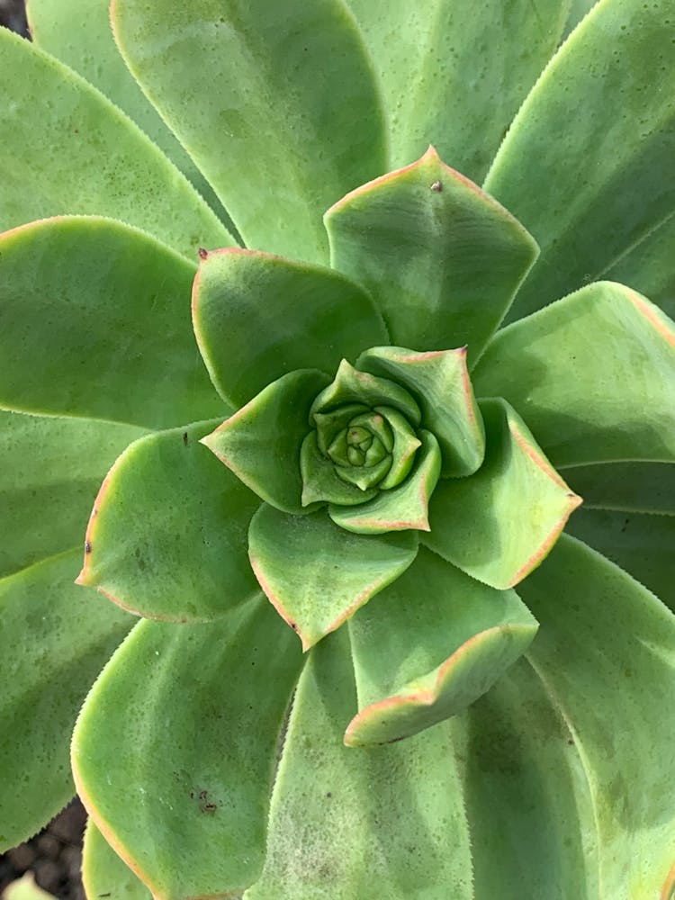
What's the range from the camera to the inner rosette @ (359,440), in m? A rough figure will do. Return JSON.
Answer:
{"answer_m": 0.41}
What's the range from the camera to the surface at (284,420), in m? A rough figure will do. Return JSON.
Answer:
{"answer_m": 0.41}
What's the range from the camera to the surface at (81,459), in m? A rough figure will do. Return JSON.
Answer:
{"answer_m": 0.46}
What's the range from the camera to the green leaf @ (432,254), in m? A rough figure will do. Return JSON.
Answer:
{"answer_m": 0.38}
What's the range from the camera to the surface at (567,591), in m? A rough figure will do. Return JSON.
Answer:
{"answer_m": 0.42}
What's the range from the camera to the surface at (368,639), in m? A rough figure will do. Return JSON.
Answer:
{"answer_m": 0.40}
